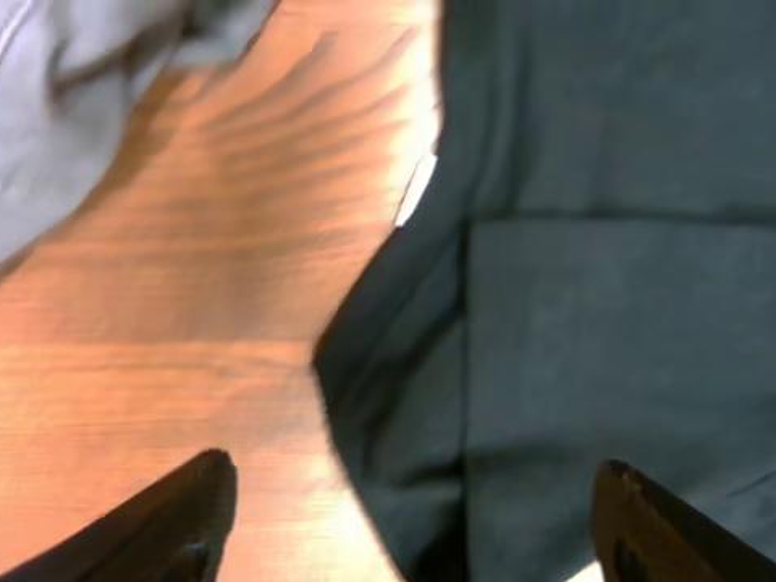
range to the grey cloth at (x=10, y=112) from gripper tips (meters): 0.129
